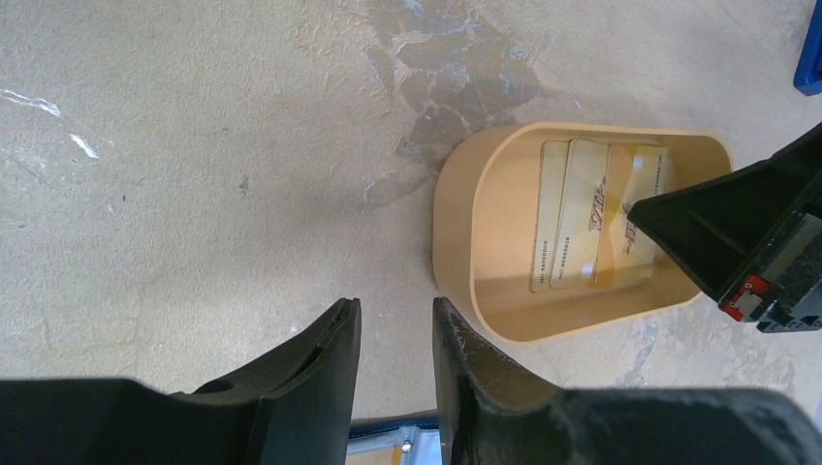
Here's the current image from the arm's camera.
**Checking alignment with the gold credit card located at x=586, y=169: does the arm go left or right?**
right

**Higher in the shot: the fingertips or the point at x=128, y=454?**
the fingertips

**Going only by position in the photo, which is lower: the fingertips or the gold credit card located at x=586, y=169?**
the fingertips

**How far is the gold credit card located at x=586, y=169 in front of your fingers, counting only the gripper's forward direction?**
10.8 cm

